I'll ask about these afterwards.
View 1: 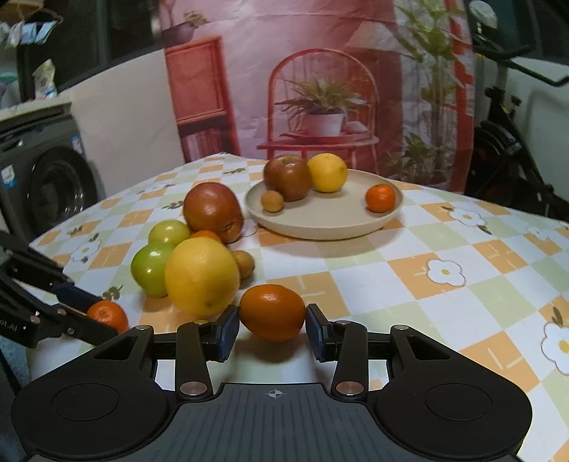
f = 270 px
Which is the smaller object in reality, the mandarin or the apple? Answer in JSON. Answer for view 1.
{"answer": "mandarin"}
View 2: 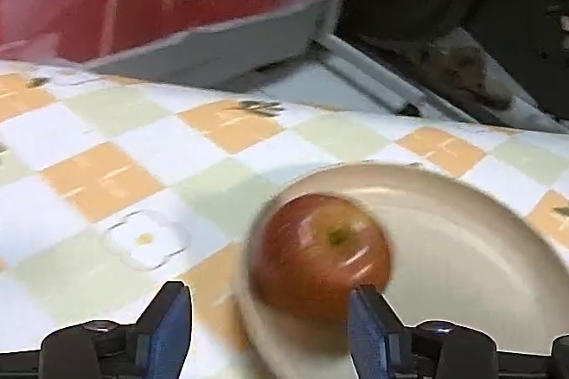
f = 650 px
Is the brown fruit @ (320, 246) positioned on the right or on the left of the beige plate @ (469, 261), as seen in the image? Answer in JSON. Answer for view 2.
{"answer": "left"}
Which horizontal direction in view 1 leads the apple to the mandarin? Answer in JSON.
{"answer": "right"}
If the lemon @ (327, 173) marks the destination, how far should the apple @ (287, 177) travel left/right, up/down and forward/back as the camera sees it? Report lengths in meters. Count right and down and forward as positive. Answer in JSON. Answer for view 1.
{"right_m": 0.054, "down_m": -0.011, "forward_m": 0.014}
